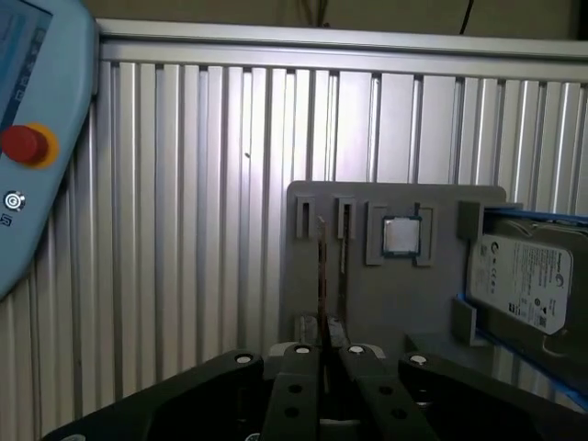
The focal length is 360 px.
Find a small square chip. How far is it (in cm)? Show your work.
Position in the image: (401, 237)
Edge pixels: (401, 217), (401, 254)
Span in the image = 254 - 217 = 37 px
Real span ≈ 3.4 cm
Distance from the camera = focal length · real span / span in the image = 360 · 3.4 / 37 = 33.1 cm
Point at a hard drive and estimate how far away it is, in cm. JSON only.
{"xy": [523, 280], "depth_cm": 26.2}
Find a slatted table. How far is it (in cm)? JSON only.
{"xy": [184, 184], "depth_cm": 33.7}
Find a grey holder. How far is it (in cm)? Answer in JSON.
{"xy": [385, 304], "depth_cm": 34.3}
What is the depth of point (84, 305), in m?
0.345
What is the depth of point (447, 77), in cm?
33.3
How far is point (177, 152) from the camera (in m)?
0.334
